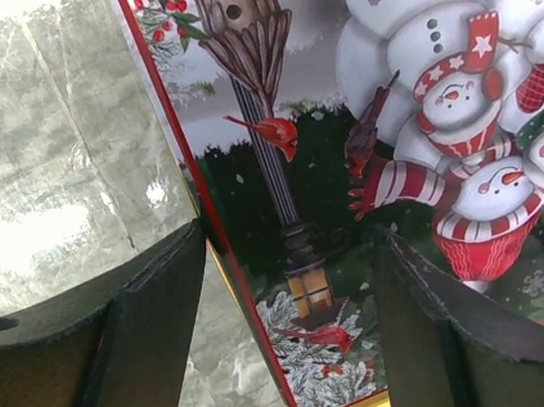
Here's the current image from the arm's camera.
### Determine the left-right offset of the lid near (439, 58) from the fingertips. (Unit: metres)
Right 0.04 m.

### In gripper-forward terms, how far away is the lid near (439, 58) from the tips (metres)?
~0.03 m.

